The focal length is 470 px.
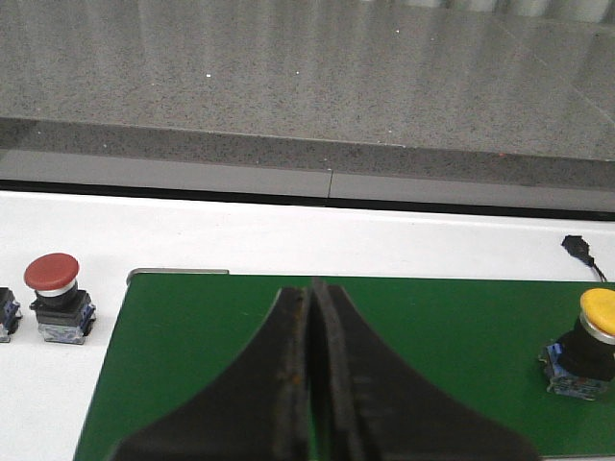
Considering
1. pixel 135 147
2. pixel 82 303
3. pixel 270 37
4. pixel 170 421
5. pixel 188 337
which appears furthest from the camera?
pixel 270 37

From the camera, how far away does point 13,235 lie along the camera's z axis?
49.8 centimetres

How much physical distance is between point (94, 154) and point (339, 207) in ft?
0.965

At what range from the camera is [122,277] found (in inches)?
18.34

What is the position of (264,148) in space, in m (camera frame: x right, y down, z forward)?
(-0.049, -0.069, 0.530)

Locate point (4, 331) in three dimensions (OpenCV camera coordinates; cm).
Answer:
(-24.8, 10.0, 38.7)

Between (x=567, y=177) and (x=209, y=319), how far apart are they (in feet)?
1.483

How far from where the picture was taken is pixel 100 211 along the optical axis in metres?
0.541

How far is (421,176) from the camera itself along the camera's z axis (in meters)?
0.559

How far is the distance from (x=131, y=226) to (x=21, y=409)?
218 millimetres

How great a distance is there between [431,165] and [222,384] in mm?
508

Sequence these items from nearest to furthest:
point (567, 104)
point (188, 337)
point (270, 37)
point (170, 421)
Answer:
point (170, 421) → point (188, 337) → point (567, 104) → point (270, 37)

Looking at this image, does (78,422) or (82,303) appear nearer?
(78,422)

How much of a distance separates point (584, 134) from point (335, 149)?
31.7 centimetres

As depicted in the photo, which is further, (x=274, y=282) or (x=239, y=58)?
(x=239, y=58)

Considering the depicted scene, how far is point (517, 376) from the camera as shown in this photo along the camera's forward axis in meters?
0.331

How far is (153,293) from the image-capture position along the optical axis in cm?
36.3

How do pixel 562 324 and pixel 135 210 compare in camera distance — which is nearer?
pixel 562 324

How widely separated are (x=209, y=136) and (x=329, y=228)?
0.562ft

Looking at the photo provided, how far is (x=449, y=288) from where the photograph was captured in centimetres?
39.3

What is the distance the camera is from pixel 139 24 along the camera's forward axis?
0.787 meters

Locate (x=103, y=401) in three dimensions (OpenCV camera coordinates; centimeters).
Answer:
(-12.6, 11.9, 29.3)

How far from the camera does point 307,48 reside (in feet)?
2.496
